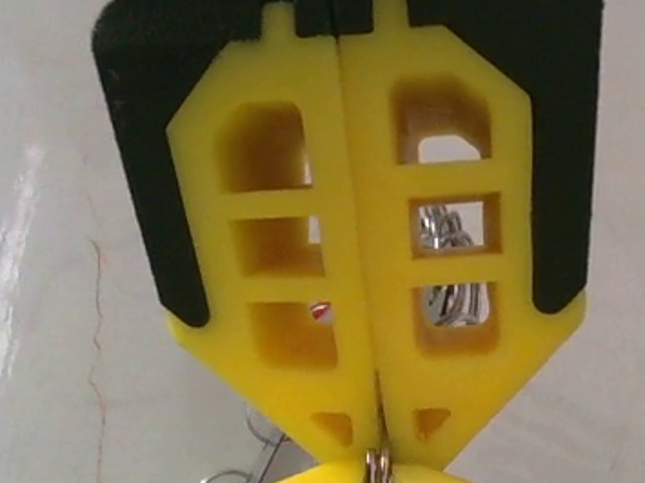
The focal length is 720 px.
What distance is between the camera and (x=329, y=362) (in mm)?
90

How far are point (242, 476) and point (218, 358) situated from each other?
0.509 feet

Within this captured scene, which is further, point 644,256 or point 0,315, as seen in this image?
point 644,256

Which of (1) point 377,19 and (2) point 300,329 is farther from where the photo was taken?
(2) point 300,329

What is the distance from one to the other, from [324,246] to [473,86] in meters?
0.024

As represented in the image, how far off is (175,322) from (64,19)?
23.1 cm

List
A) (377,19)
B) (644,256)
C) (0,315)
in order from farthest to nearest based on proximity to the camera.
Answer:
(644,256), (0,315), (377,19)

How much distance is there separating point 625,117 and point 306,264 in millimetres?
251

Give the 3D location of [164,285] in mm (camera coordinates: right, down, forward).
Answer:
(-19, 5, 88)

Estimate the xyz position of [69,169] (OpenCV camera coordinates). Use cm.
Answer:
(-9.0, -2.6, 26.3)

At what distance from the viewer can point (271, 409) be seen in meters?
0.092

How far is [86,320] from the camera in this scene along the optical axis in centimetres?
24.5

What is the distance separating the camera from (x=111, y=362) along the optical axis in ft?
0.791

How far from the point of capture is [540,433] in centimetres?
24.6

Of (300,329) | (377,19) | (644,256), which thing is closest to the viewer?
(377,19)

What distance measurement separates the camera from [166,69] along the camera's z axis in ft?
0.253

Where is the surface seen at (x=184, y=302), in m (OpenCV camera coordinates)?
(-0.017, 0.007, 0.088)

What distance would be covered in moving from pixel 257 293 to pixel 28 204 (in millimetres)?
196

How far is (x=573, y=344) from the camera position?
0.258m

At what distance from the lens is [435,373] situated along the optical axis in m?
0.087

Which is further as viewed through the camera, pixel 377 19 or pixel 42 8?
pixel 42 8

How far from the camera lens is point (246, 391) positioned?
9.2 centimetres

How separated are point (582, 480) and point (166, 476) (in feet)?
0.460
